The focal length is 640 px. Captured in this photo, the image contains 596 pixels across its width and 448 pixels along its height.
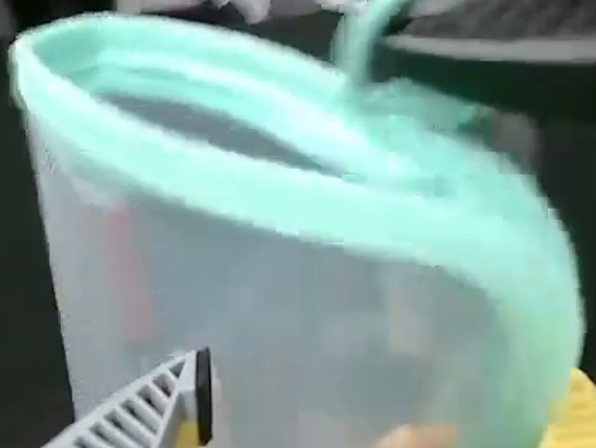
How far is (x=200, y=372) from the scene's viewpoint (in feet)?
0.41

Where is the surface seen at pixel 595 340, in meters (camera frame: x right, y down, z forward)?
(0.160, 0.064, 0.364)

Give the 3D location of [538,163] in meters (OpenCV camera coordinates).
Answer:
(0.161, -0.040, 0.455)

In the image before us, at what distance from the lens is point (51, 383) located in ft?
0.95

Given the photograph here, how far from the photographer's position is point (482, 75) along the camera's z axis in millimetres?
95

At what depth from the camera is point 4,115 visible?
0.41m

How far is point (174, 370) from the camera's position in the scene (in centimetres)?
12.5

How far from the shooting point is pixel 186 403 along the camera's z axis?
115 millimetres

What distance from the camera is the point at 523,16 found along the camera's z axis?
92mm

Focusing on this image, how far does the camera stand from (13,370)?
293 mm

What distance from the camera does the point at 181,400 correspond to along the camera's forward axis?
0.12 meters
